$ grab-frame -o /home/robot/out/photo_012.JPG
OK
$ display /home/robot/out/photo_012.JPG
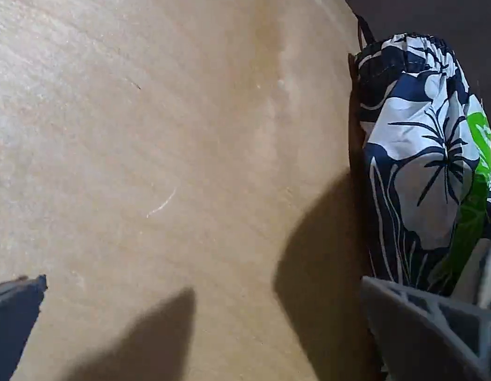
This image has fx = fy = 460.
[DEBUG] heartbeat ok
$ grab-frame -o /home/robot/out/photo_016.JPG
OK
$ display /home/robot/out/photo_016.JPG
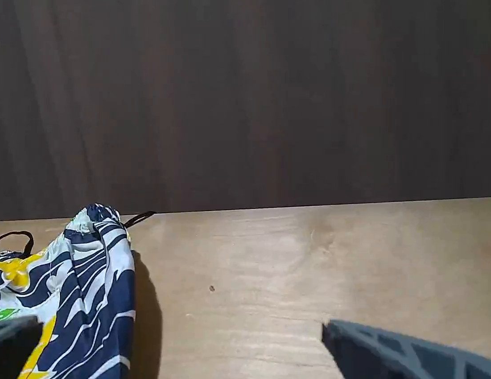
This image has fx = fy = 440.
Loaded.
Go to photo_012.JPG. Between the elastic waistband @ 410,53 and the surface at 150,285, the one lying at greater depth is the elastic waistband @ 410,53.
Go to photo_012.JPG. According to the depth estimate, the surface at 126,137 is 16.9 cm from the camera.
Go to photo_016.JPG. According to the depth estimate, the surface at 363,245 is 37.3 cm from the camera.
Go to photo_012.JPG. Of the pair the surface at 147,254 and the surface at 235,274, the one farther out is the surface at 235,274.
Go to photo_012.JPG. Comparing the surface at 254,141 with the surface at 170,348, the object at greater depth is the surface at 254,141.
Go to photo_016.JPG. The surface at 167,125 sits 112.1 cm from the camera.
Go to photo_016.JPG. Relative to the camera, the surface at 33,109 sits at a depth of 123.8 cm.
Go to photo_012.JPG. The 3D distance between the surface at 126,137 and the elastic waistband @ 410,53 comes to 23.6 cm.
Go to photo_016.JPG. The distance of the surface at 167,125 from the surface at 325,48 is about 43.4 cm.
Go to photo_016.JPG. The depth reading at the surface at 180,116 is 110.1 cm.
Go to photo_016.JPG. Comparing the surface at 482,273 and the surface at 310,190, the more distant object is the surface at 310,190.
